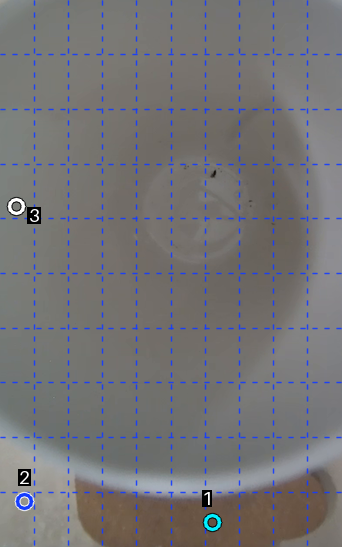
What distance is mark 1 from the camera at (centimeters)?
18.4

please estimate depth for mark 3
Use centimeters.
6.7

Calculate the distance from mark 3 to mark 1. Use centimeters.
18.9

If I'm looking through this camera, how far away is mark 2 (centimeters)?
20.6

